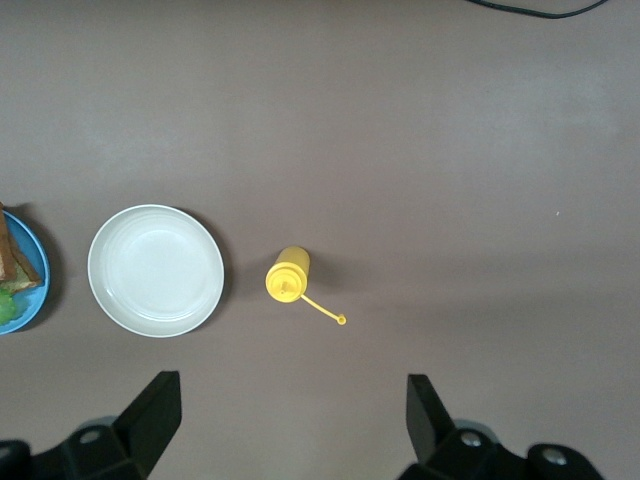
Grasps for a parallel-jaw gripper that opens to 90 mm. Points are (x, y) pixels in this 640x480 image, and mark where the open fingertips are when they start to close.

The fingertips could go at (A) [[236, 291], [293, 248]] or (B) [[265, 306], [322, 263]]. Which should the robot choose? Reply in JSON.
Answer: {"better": "B", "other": "slips"}

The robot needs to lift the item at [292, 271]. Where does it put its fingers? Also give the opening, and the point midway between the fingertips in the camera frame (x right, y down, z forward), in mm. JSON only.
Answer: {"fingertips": [[256, 272], [325, 289]], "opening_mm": 86, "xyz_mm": [-38, 48, 471]}

